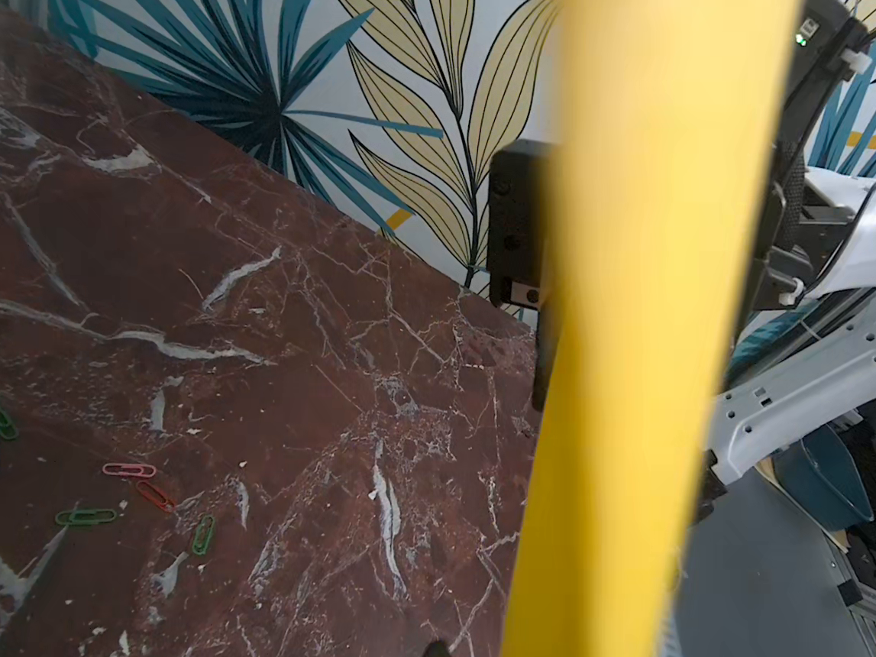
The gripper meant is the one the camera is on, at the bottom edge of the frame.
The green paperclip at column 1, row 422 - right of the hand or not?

no

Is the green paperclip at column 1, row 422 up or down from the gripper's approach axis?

down

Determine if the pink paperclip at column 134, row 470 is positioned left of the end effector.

yes

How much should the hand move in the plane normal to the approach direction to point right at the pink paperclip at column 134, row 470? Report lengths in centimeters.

left by 24.0 centimeters, down by 12.1 centimeters

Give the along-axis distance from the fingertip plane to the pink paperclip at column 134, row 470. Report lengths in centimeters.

roughly 20.7 centimeters

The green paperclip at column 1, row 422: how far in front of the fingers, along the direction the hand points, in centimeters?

roughly 19.9 centimeters

